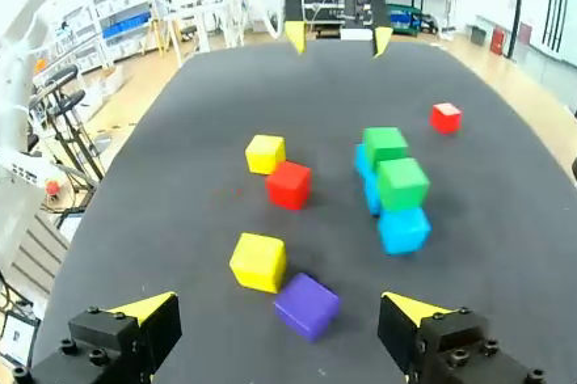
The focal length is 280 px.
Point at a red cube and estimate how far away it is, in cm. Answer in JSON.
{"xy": [287, 184], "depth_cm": 23.8}
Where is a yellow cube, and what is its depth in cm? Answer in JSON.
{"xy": [264, 151], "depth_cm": 27.2}
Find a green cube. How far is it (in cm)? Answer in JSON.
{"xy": [401, 177], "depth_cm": 19.3}
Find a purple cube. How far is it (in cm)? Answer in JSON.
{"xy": [304, 304], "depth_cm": 16.5}
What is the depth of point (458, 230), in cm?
22.4
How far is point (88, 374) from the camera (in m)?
0.044
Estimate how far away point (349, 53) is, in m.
0.534
